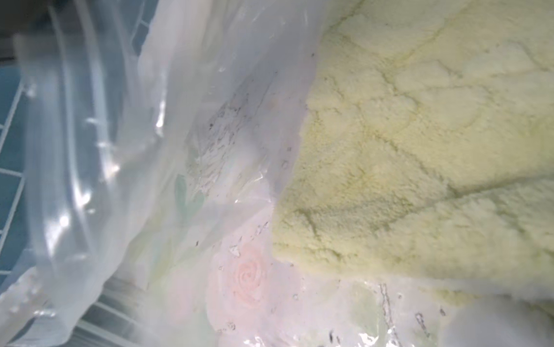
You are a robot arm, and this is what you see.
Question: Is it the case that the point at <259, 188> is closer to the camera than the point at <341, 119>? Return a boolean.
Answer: false

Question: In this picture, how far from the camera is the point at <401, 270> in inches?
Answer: 6.7 in

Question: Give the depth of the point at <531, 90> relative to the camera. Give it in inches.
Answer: 5.6 in

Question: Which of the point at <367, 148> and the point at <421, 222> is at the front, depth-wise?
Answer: the point at <421, 222>

